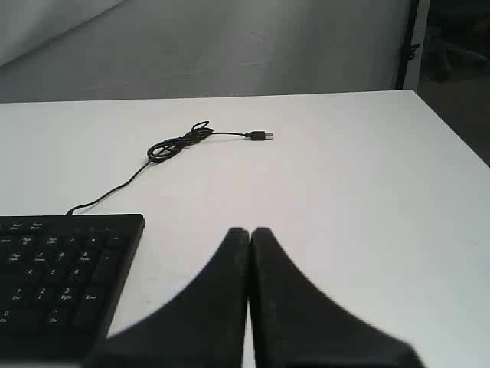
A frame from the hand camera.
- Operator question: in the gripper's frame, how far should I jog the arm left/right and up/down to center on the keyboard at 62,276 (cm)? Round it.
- 14 cm to the left / 11 cm down
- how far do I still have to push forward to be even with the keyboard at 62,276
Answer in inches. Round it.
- 6 in
